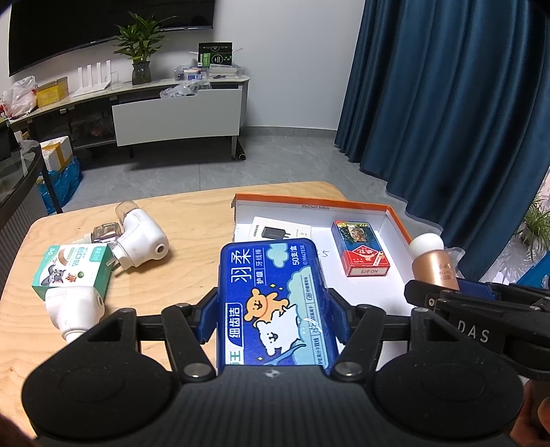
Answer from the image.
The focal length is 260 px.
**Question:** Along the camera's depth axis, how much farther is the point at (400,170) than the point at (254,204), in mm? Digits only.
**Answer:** 846

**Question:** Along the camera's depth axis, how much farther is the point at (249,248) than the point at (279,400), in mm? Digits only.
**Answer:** 101

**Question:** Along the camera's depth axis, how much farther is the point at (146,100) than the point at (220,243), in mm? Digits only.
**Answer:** 585

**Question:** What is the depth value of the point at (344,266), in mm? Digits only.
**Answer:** 313

